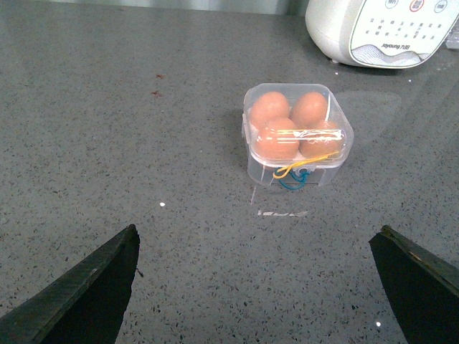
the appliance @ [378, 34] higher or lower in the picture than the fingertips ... higher
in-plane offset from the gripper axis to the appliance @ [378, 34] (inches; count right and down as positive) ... +8.3, -1.7
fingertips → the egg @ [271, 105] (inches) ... 8.2
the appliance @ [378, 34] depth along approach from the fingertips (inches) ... 15.2
